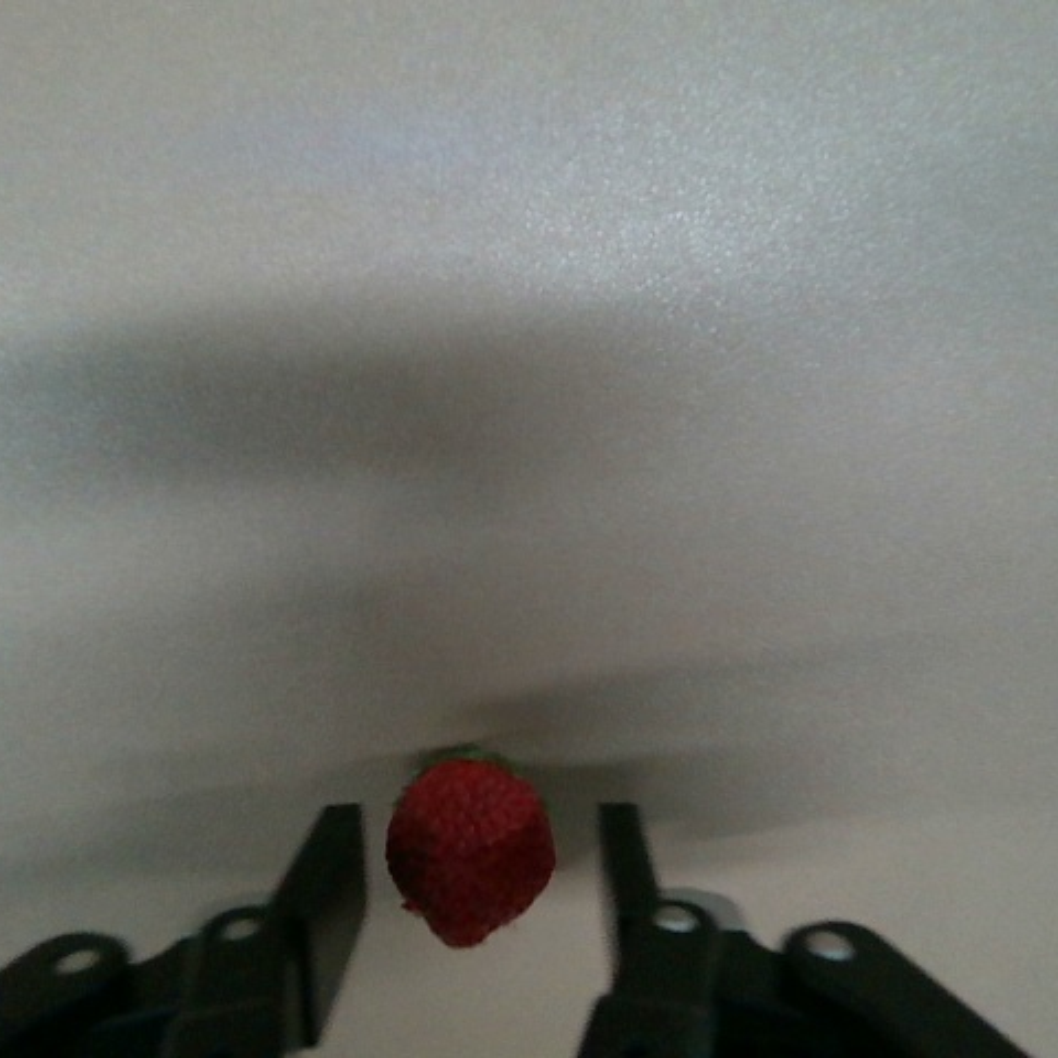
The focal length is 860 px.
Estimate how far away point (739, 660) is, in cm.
16.3
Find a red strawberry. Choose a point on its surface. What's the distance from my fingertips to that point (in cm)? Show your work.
Where the fingertips would meet: at (482, 843), depth ≈ 16.4 cm
Red strawberry: at (472, 858), depth ≈ 14.1 cm
Forward = object depth − fingertip depth = 14.1 − 16.4 = -2.3 cm
Right of the fingertips ≈ 0.0 cm
Down from the fingertips ≈ -0.6 cm
Distance = √(forward² + right² + down²) = √((-2.3)² + 0.0² + (-0.6)²) = 2.4 cm
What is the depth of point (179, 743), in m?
0.17
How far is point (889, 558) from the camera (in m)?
0.16
